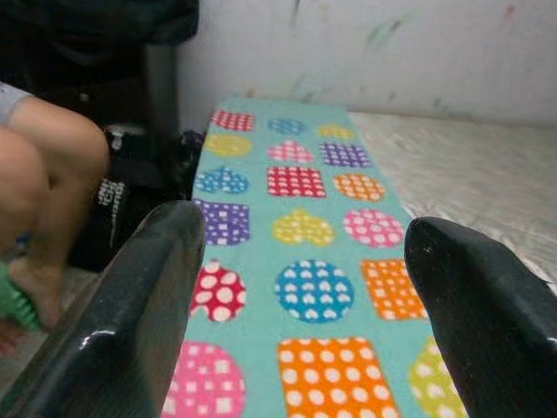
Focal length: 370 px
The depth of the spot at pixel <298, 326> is 55.0 cm.
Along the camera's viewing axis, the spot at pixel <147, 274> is 6.6 cm out.
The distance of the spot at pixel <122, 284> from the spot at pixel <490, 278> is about 6.5 cm.
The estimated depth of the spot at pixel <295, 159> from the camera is 99.1 cm.
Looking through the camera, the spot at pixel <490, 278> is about 6.7 cm away.
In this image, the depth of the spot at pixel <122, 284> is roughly 6.3 cm.
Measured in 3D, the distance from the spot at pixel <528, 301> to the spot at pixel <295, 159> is 94.2 cm.
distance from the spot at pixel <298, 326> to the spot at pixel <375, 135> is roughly 83.7 cm
